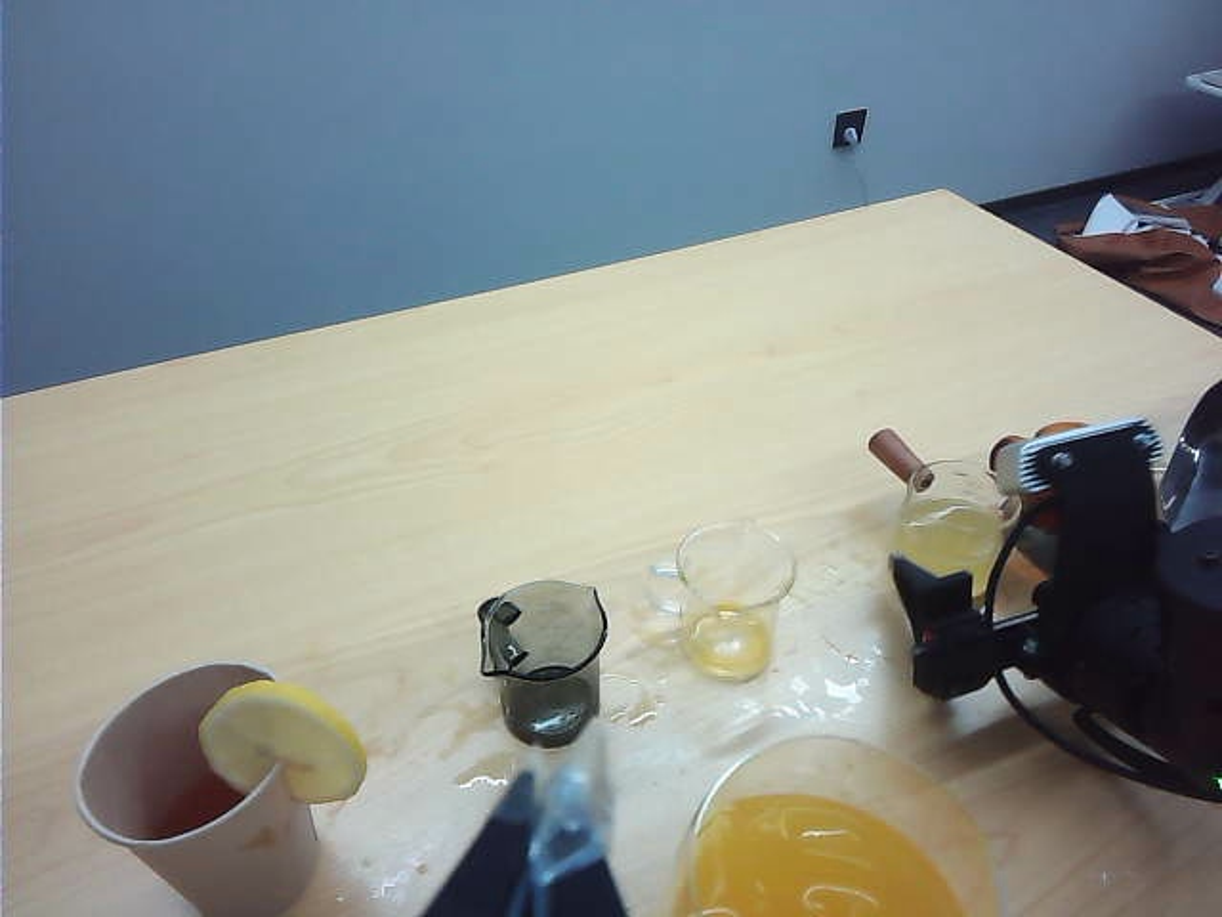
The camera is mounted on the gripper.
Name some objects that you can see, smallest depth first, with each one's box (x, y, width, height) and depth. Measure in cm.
lemon slice: [199, 680, 168, 122], 31.0 cm
paper cup: [76, 663, 243, 254], 34.8 cm
clear glass cup: [651, 520, 145, 160], 50.6 cm
clear glass cup: [894, 460, 126, 140], 51.0 cm
black wall socket: [832, 109, 35, 40], 219.3 cm
brown cloth: [1056, 195, 166, 132], 257.2 cm

